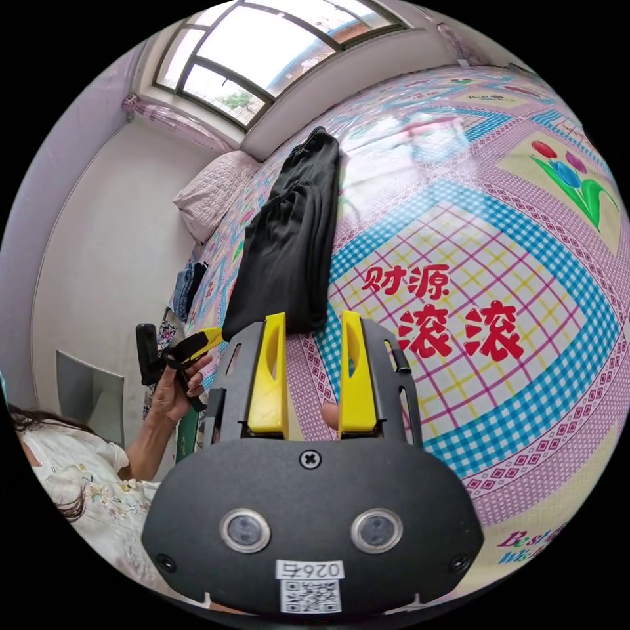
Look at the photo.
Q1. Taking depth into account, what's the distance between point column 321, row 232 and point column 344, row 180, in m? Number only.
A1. 0.160

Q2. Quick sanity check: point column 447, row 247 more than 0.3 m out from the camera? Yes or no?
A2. no

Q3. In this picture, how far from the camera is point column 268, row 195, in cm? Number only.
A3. 62.1

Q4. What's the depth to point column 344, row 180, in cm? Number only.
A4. 29.2

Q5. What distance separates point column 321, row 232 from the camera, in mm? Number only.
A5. 242

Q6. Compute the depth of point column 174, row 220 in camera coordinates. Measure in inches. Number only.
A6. 60.4

